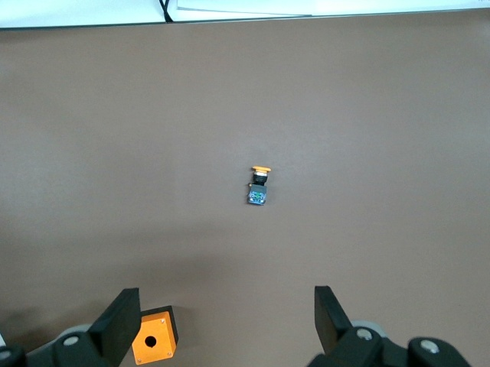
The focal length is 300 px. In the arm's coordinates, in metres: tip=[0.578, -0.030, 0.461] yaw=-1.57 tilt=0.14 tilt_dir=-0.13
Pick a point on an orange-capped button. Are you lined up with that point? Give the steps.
Orange-capped button: pixel (259, 186)
Going straight down, the gripper lands at: (235, 217)
Error right in the image ≈ 0.047 m
Error up in the image ≈ 0.065 m
Image right, in the arm's axes = (cos(yaw), sin(yaw)) = (cos(-1.57), sin(-1.57)) = (0.001, -1.000)
Image up, in the arm's axes = (-sin(yaw), cos(yaw)) = (1.000, 0.001)
Move = error right × image right + error up × image up = 0.047 × (0.001, -1.000) + 0.065 × (1.000, 0.001) = (0.065, -0.047) m
Goal = tip + move = (0.578, -0.030) + (0.065, -0.047) = (0.643, -0.077) m
Length of the move = √(0.065² + (-0.047)²) = 0.080 m
Lined up (within 0.02 m)? 0.080 ≥ 0.02, so no
